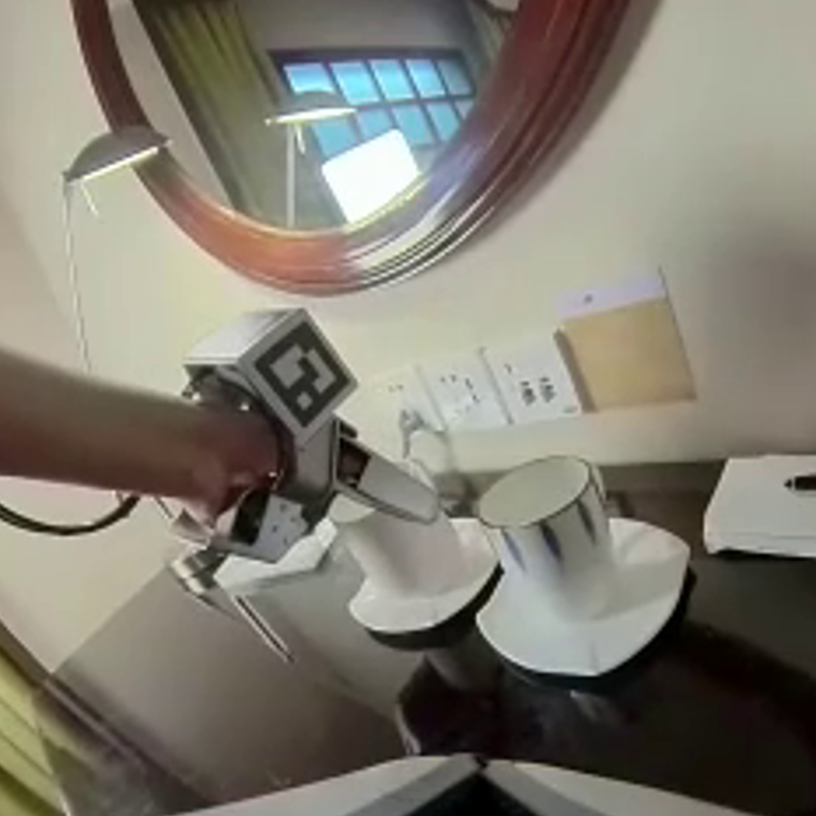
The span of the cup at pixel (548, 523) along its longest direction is 10cm.
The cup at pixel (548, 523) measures 7cm across.
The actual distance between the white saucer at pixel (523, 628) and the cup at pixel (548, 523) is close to 11cm.
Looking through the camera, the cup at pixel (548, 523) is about 29cm away.
